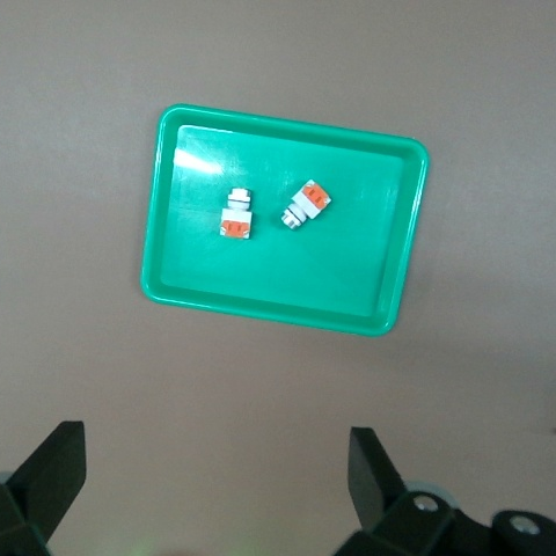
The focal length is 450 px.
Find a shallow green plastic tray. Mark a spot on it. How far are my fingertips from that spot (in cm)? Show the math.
Where the fingertips would meet: at (217, 452), depth: about 16.4 cm
Shallow green plastic tray: at (333, 272), depth: about 60.1 cm
Ahead = object depth - fingertip depth = 60.1 - 16.4 = 43.7 cm
Right of the fingertips: about 12.7 cm
Down from the fingertips: about -7.6 cm
Total distance = sqrt(ahead^2 + right^2 + down^2) = sqrt(43.7^2 + 12.7^2 + (-7.6)^2) = 46.1 cm
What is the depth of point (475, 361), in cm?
61.7
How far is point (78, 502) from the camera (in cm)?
67.6
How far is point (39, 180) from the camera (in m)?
0.590
